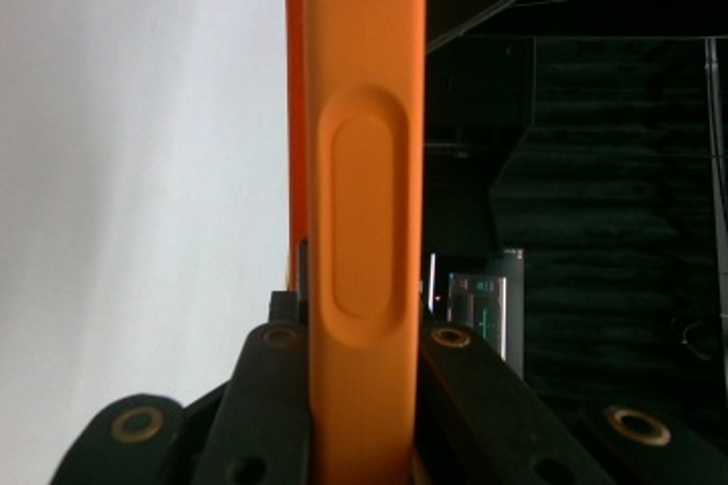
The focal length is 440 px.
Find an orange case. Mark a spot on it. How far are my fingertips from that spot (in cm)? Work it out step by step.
Where the fingertips would meet: pixel (339, 267), depth ≈ 11.2 cm
Orange case: pixel (362, 35), depth ≈ 4.4 cm
Forward = object depth - fingertip depth = 4.4 - 11.2 = -6.8 cm
Right of the fingertips ≈ -0.3 cm
Down from the fingertips ≈ -2.8 cm
Straight-line distance = sqrt(forward^2 + right^2 + down^2) = sqrt((-6.8)^2 + (-0.3)^2 + (-2.8)^2) = 7.4 cm
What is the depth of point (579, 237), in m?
2.137
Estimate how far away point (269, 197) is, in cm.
41.1
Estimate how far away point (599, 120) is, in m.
2.210
